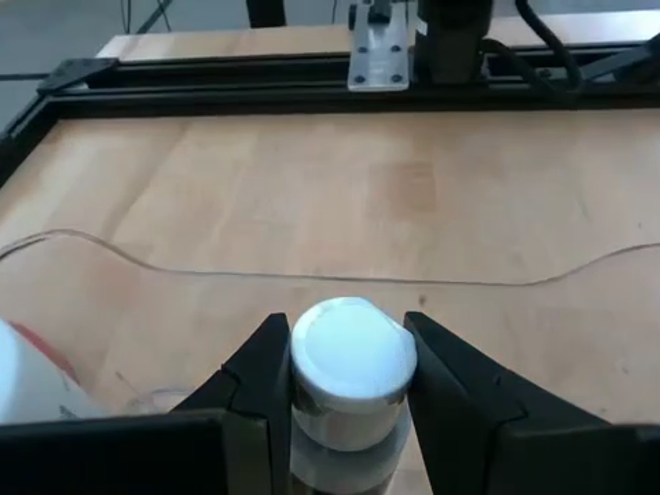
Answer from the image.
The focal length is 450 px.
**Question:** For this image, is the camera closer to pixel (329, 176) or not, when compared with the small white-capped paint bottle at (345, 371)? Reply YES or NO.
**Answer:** NO.

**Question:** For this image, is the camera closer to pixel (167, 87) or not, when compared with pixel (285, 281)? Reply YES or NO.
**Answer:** NO.

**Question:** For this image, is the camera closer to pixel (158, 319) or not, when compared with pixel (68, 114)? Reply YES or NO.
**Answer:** YES.

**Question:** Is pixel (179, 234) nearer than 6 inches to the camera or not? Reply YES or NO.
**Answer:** NO.

